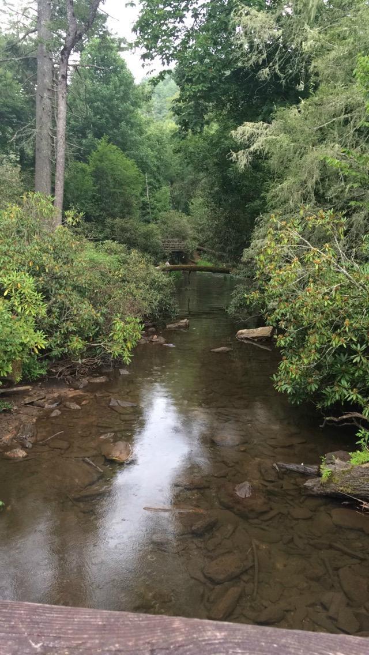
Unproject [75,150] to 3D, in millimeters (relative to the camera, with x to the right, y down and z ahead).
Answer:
(-7325, -11887, 28062)

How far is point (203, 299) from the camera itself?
2603cm

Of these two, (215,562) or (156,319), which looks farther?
(156,319)

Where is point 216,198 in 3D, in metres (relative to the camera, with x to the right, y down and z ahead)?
(1.53, -6.19, 20.00)

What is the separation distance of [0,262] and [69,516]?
5.64 meters

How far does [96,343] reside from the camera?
10.7 meters

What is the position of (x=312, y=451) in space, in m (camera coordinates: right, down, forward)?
(2.13, 2.06, 6.99)

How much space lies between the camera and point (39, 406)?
8.38 metres

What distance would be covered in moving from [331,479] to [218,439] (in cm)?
229

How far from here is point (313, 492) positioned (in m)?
5.72

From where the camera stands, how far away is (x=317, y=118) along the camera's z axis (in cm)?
1084

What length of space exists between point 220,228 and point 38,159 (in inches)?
345

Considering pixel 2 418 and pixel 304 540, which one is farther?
pixel 2 418

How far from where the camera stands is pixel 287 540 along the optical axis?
15.9ft

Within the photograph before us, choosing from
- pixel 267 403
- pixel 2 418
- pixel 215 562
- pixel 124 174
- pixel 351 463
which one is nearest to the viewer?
pixel 215 562

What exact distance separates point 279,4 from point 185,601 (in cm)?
1760

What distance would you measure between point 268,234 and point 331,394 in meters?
3.17

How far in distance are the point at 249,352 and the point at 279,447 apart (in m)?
6.92

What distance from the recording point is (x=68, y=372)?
10258mm

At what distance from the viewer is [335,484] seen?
219 inches

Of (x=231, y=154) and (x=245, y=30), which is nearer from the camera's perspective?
(x=245, y=30)

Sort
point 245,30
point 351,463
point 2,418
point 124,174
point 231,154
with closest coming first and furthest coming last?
point 351,463 → point 2,418 → point 245,30 → point 231,154 → point 124,174

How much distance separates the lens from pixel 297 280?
7.22m
